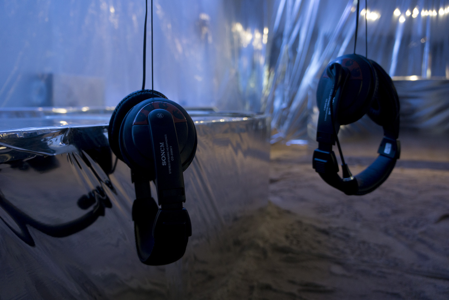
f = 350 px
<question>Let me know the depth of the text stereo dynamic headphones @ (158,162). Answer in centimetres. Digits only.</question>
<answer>37.8</answer>
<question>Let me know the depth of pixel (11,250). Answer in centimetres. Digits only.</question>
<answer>44.1</answer>
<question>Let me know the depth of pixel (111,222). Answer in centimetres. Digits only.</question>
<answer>56.4</answer>
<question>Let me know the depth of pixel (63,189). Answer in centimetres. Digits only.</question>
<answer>49.9</answer>
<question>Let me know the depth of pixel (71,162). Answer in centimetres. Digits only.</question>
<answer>50.8</answer>
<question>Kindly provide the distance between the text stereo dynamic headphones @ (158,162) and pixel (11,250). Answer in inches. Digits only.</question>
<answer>9.3</answer>
